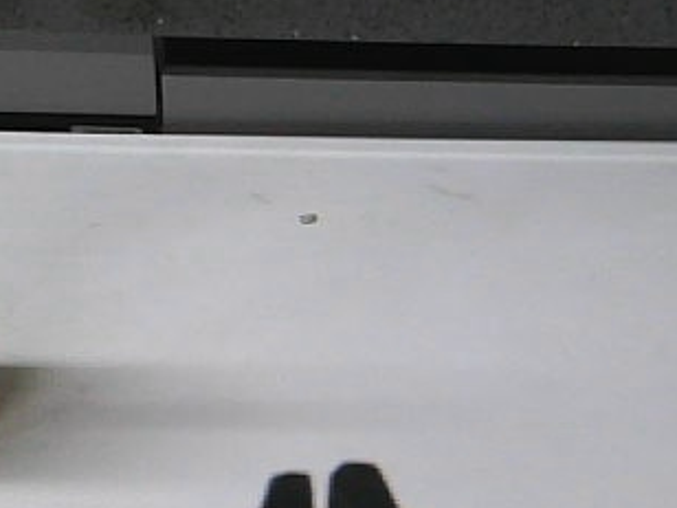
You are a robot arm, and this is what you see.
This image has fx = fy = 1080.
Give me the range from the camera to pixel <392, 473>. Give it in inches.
Roughly 14.1in from the viewpoint.
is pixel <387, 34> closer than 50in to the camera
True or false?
True
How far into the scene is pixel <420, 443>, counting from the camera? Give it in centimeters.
37.1cm.
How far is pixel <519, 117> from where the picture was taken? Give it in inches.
Pixel <519, 117> sits about 23.1in away.
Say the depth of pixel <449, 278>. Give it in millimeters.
It's 464mm away.
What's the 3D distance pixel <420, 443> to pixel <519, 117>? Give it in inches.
Close to 10.5in.
